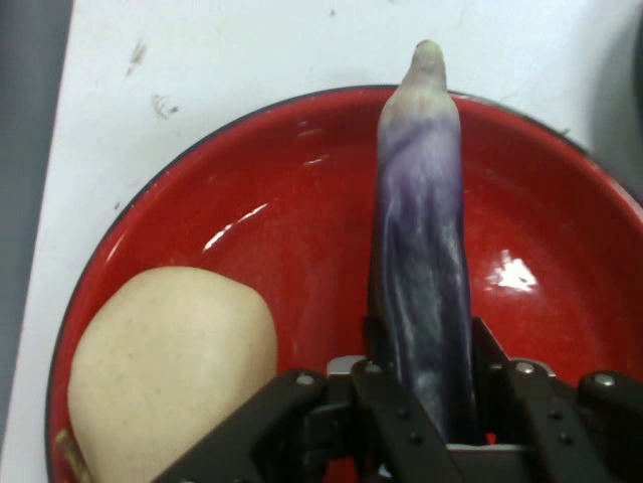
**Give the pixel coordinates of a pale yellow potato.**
<166, 372>

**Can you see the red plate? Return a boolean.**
true

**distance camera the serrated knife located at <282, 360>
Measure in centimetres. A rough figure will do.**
not in view

